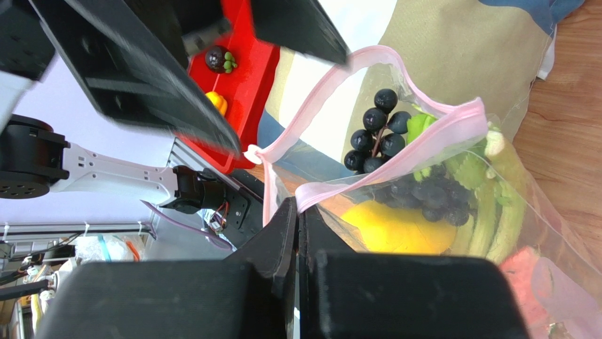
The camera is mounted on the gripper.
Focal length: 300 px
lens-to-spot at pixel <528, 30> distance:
271 millimeters
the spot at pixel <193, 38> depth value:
190 millimeters
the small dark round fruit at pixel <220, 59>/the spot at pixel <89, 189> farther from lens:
The small dark round fruit at pixel <220, 59>
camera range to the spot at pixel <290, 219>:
112 millimeters
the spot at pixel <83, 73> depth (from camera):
134 millimeters
